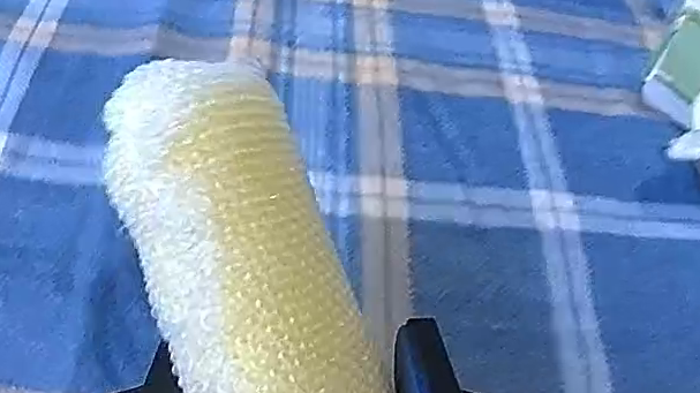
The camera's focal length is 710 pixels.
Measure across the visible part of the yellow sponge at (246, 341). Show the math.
Physical span ≈ 2.9 cm
Opposite edges: (174, 369), (354, 301)
Span in the image = √((354 - 174)² + (369 - 301)²) = 192 px
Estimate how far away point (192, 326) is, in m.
0.10
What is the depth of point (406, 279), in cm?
16.1
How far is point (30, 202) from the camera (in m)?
0.16
